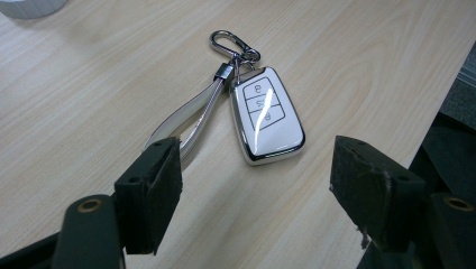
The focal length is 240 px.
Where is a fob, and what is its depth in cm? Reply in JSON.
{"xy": [269, 131], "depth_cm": 15.4}
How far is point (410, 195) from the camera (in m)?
0.065
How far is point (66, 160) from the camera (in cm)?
15.3
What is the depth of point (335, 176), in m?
0.096
